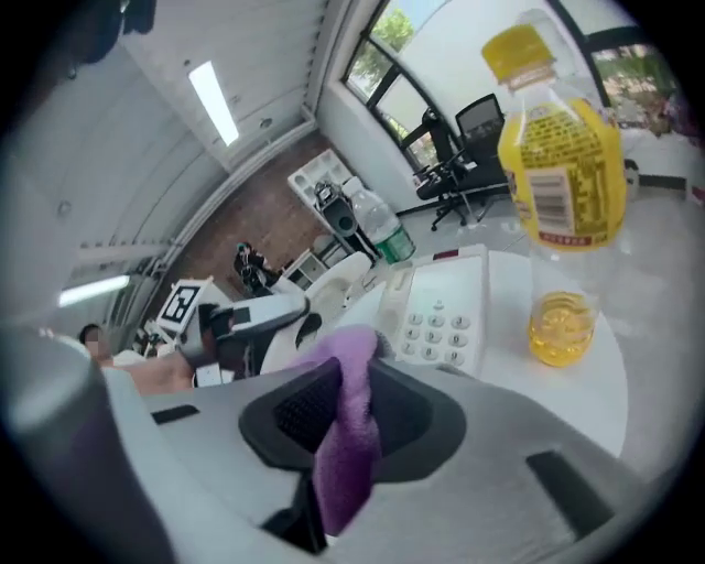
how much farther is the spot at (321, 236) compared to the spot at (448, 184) 6.0 ft.
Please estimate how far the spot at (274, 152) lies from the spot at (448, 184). 9.8 ft.
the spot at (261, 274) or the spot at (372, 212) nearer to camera The spot at (372, 212).
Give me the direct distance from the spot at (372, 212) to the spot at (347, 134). 10.7 ft.
